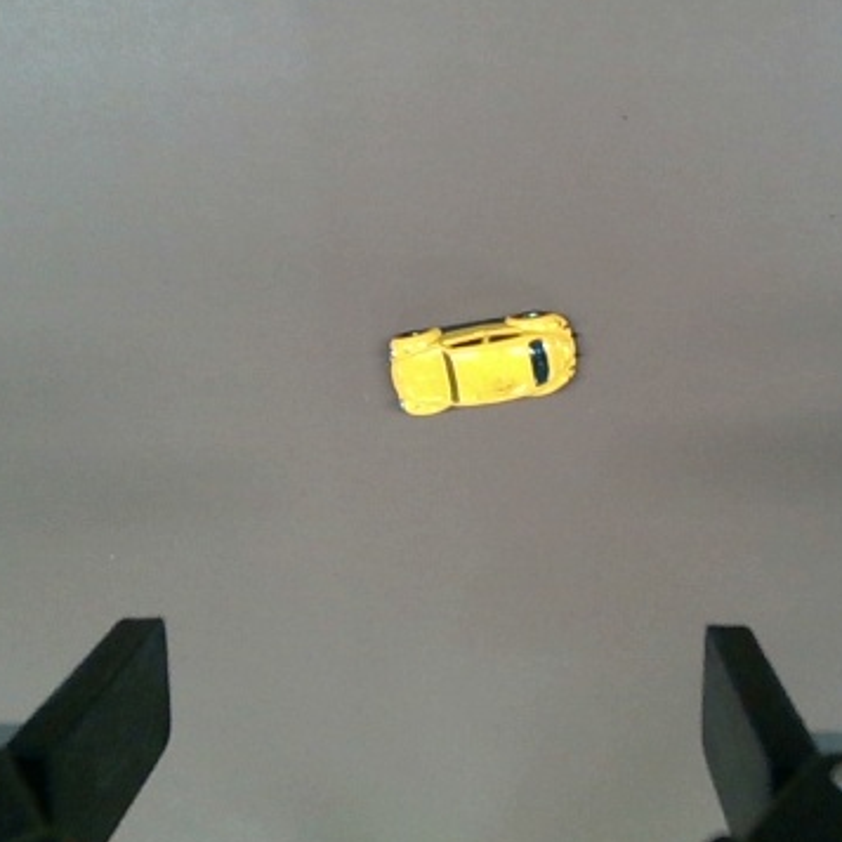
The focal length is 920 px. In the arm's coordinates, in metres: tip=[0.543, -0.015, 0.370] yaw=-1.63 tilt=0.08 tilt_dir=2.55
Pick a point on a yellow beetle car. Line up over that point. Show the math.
Yellow beetle car: pixel (510, 357)
Spot straight below the gripper: (504, 297)
Gap right in the picture ≈ 0.005 m
Gap up in the picture ≈ -0.026 m
Picture right, in the arm's axes = (cos(yaw), sin(yaw)) = (cos(-1.63), sin(-1.63)) = (-0.059, -0.998)
Picture up, in the arm's axes = (-sin(yaw), cos(yaw)) = (0.998, -0.059)
Move = gap right × picture right + gap up × picture up = 0.005 × (-0.059, -0.998) + (-0.026) × (0.998, -0.059) = (-0.026, -0.003) m
Goal = tip + move = (0.543, -0.015) + (-0.026, -0.003) = (0.517, -0.018) m
Distance to move = √((-0.026)² + (-0.003)²) = 0.026 m
Lined up before moving (within 0.02 m)? 0.026 ≥ 0.02, so no
